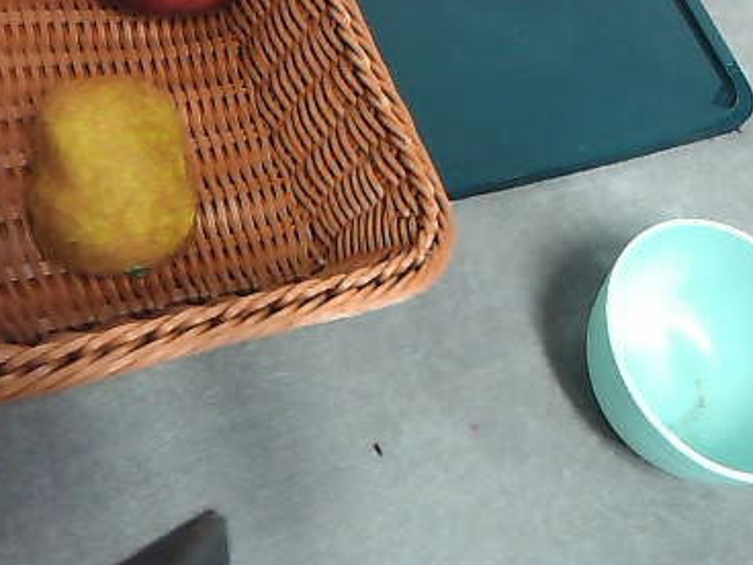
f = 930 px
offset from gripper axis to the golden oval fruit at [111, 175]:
Left: 5.2in / up: 0.2in.
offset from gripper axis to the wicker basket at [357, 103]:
Left: 2.5in / up: 0.7in.
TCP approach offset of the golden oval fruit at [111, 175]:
7.8in.
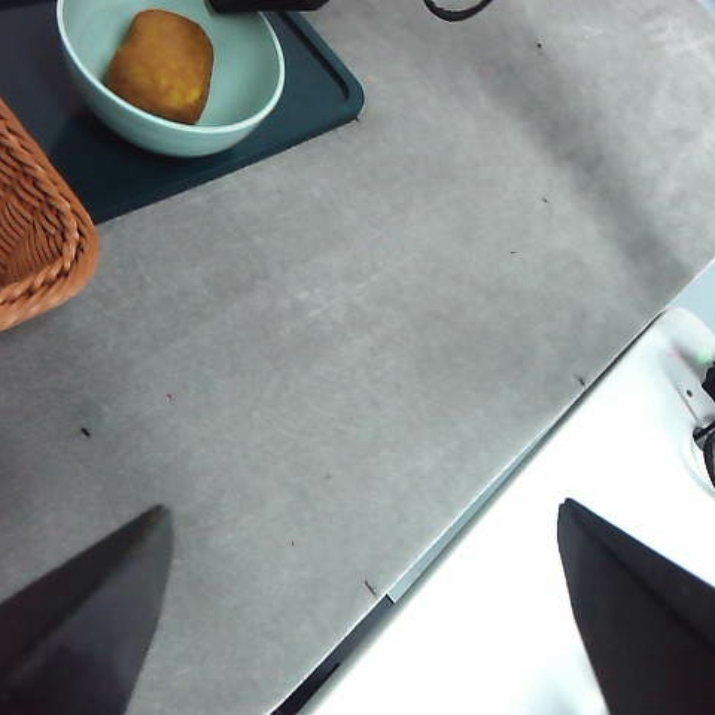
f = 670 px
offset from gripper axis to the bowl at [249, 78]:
Left: 2.9in / up: 3.4in.
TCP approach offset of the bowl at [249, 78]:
13.5in.
